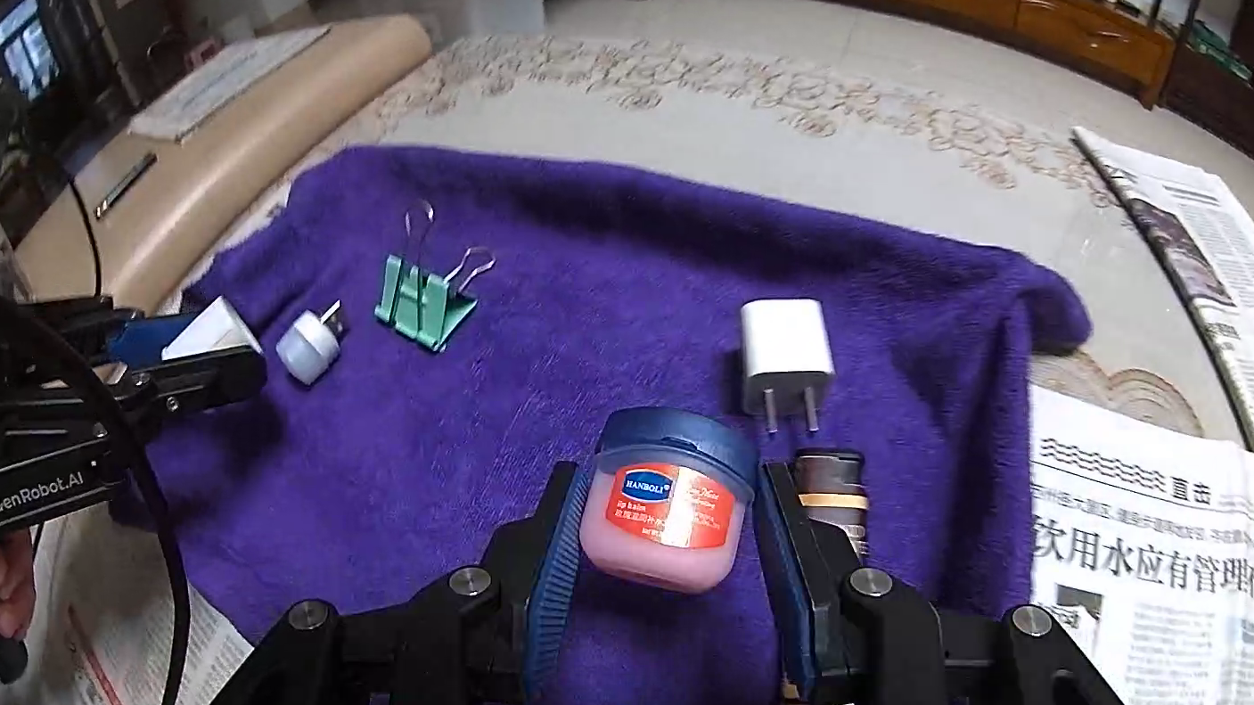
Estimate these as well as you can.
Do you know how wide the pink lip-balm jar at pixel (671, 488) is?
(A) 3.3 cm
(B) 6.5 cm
A
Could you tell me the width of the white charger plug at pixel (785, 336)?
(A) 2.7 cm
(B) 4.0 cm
A
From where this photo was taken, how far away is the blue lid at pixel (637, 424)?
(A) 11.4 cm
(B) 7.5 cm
A
